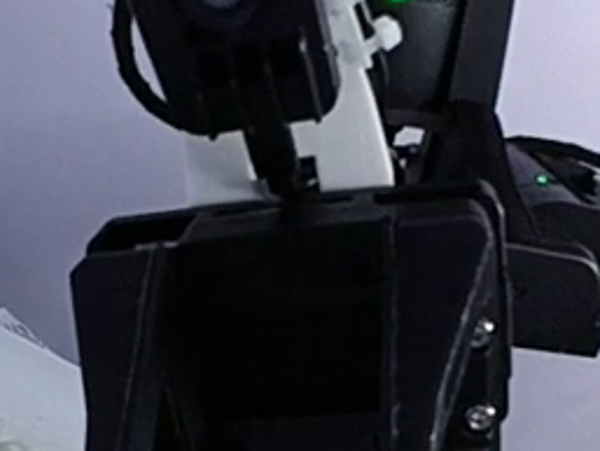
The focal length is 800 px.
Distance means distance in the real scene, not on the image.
(1) Compute the norm of the vector from the spot at (484,197) to the spot at (367,213). No need to be exact.
Solution: Approximately 3 cm.
(2) Check which of the spot at (281,300) and the spot at (475,267) is farther from the camera.
Solution: The spot at (281,300).
(3) Of the two, the spot at (71,101) and the spot at (484,197), which is closest to the camera?
Solution: The spot at (484,197).
